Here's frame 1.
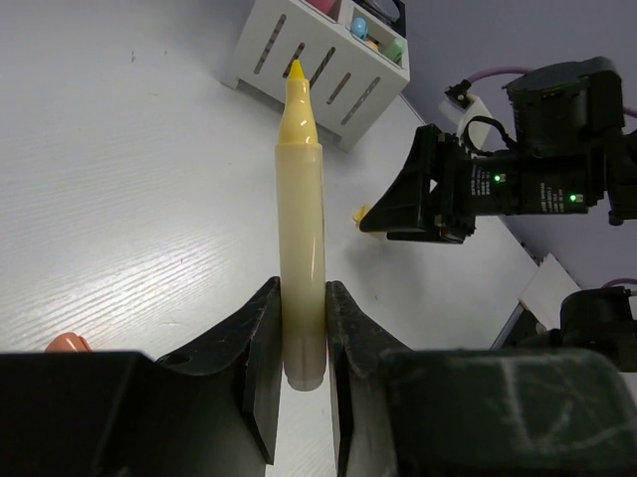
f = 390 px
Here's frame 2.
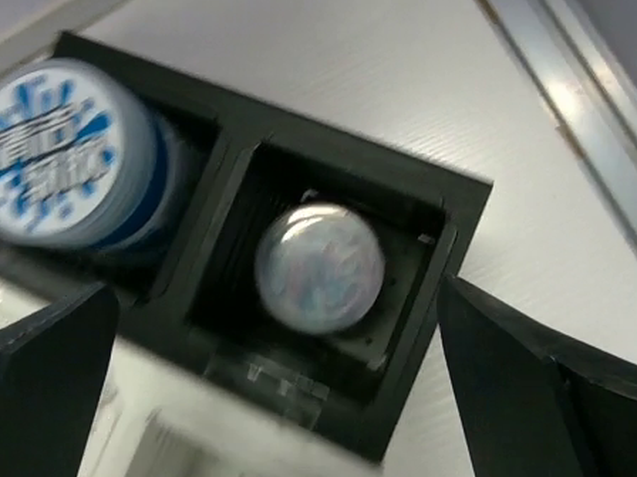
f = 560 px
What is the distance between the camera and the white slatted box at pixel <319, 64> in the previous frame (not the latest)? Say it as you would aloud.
Forty-four centimetres.

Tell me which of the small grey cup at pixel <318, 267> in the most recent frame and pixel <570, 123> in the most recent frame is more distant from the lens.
Pixel <570, 123> in the most recent frame.

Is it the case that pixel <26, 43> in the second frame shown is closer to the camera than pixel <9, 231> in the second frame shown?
No.

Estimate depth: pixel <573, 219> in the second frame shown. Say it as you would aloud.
Thirty-two centimetres.

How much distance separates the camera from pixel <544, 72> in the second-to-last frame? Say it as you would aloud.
Twenty-nine centimetres.

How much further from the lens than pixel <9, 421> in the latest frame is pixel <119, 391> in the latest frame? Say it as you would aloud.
Twelve centimetres.

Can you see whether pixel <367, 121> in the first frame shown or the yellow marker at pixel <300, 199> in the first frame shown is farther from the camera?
Pixel <367, 121> in the first frame shown.

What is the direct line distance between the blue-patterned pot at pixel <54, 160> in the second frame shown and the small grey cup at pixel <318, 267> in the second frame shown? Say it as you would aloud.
Ten centimetres.

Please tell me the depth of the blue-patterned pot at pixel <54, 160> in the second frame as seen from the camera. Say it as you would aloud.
Eighteen centimetres.

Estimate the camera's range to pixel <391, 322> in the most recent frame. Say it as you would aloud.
Thirty-one centimetres.

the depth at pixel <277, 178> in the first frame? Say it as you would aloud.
Thirteen centimetres.

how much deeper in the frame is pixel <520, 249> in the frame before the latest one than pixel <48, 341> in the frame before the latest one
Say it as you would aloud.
Forty-one centimetres.

